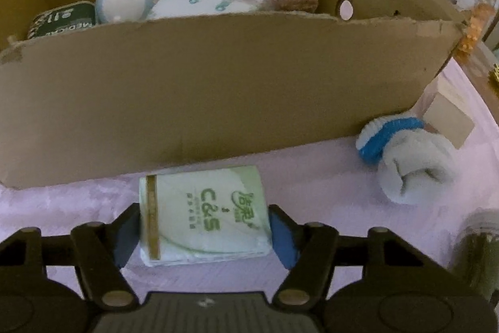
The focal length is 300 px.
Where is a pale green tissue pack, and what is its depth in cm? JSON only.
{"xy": [209, 216], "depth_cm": 13.5}
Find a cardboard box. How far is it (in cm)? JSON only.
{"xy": [105, 99], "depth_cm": 11.1}
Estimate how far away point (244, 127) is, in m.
0.150
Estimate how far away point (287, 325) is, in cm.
4.9
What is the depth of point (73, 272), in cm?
14.1
